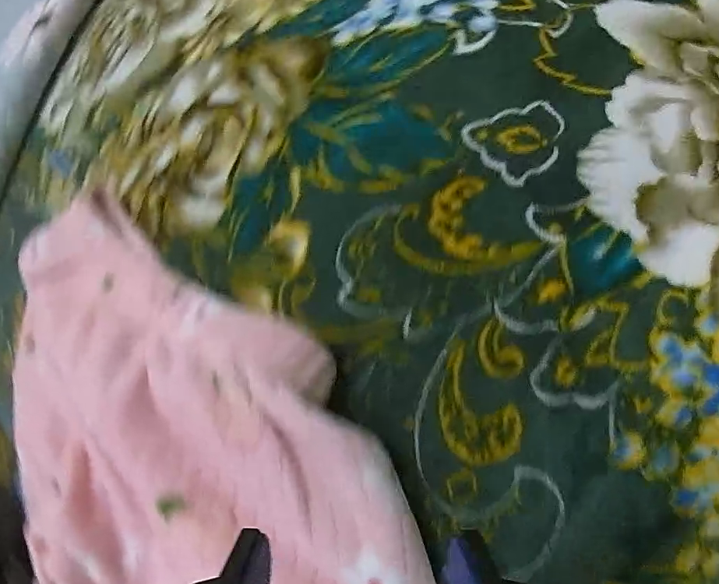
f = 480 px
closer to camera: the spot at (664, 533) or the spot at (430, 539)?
The spot at (664, 533).
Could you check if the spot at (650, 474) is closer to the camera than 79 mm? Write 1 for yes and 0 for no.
0
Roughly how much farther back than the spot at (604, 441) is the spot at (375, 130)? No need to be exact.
77 mm.
